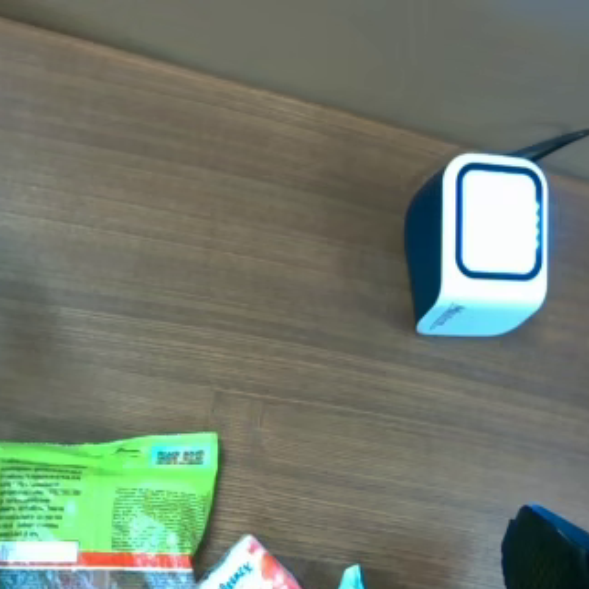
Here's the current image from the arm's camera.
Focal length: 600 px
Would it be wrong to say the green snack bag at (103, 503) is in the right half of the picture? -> yes
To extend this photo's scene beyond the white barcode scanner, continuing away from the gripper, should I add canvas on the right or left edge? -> right
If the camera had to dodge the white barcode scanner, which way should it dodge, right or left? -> left
